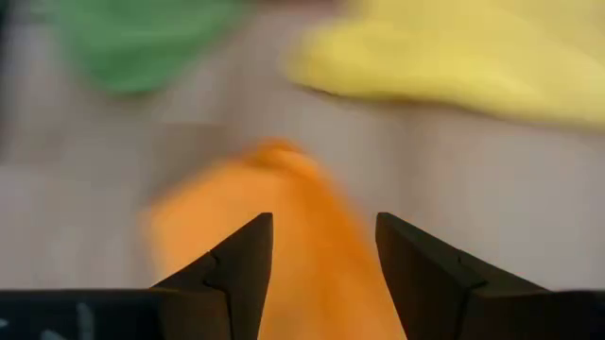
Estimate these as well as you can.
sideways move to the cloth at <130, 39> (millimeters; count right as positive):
-134
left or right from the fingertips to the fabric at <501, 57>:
right
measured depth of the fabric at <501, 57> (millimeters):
170
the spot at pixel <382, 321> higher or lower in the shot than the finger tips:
lower
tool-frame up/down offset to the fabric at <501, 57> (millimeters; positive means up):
56
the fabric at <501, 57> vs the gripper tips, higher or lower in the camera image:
higher
